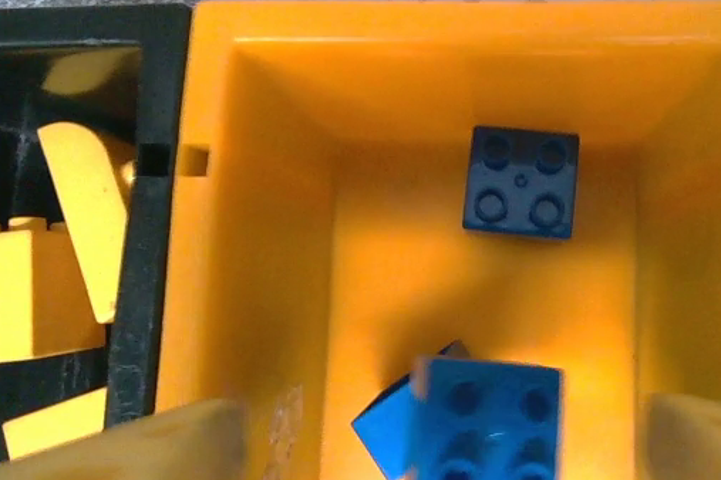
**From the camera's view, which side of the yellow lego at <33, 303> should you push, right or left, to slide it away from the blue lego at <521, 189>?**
Right.

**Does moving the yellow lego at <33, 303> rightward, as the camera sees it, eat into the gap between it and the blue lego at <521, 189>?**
Yes.

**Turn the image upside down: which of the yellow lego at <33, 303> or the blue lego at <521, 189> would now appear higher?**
The yellow lego.

